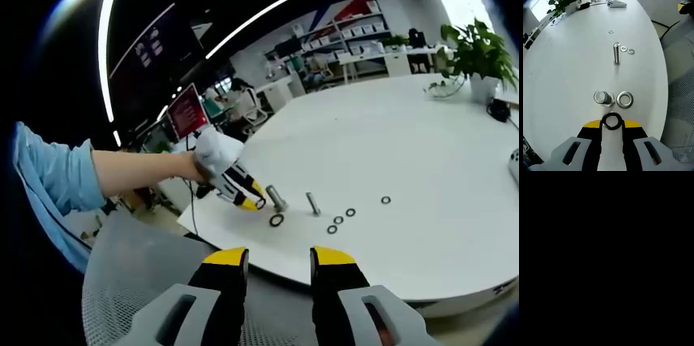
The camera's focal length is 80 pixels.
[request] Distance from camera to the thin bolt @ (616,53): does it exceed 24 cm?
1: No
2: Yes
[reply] 1
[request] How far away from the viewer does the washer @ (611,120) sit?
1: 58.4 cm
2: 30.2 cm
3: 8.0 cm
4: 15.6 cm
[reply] 4
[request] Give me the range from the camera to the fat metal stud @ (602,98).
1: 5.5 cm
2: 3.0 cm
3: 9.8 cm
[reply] 3
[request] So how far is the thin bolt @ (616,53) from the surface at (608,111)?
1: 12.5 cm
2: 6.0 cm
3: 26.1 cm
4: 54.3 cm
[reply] 1
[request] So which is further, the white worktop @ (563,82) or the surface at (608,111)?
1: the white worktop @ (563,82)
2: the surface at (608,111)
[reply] 1
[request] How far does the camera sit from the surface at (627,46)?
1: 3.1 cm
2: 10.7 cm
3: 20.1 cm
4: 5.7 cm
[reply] 3
